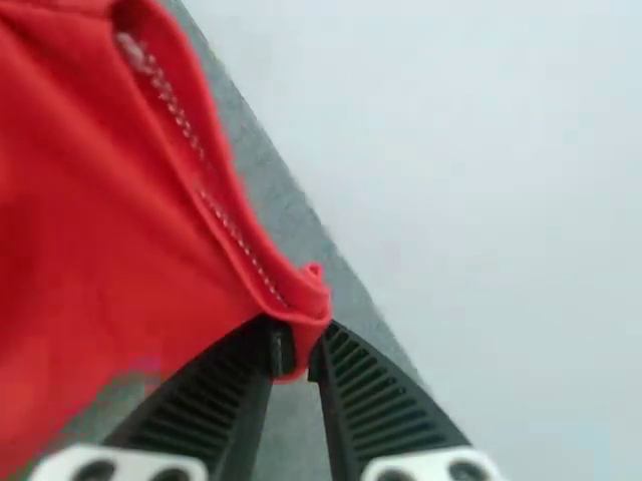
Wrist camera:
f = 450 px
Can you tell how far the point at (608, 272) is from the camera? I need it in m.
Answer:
~0.376 m.
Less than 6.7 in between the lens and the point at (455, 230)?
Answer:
No.
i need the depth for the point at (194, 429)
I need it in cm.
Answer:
~8.4 cm.
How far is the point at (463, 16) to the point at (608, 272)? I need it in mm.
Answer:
~236 mm.
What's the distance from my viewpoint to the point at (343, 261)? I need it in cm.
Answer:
~45.1 cm.
